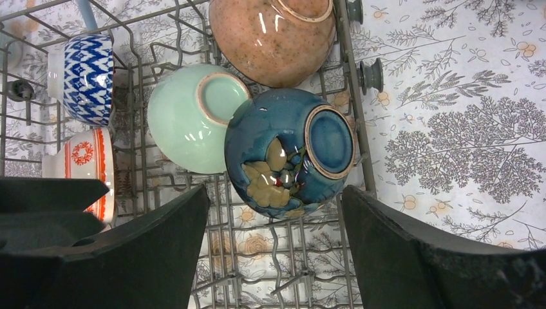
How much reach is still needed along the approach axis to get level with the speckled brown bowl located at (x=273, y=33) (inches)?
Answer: Close to 5.8 inches.
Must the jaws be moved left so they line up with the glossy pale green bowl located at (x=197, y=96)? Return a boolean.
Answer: True
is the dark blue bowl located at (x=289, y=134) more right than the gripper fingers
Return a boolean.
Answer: True
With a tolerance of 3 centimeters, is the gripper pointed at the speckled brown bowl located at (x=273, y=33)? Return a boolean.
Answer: True
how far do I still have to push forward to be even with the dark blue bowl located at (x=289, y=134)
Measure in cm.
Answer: Approx. 6.4 centimeters.
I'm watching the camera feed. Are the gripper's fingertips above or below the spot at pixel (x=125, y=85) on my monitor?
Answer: In the picture, the gripper's fingertips are below the spot at pixel (x=125, y=85).
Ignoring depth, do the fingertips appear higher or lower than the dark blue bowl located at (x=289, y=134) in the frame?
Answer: The fingertips are lower in the frame.
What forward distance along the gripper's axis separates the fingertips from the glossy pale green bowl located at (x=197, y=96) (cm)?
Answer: 11.3 centimeters ahead.
